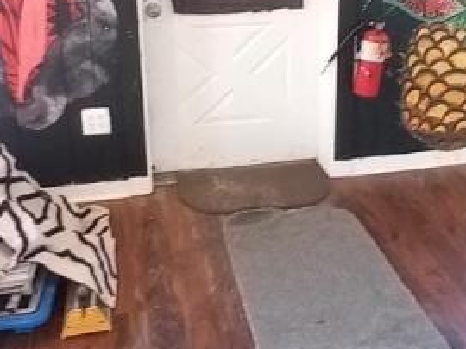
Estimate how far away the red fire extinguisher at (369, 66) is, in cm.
291.4
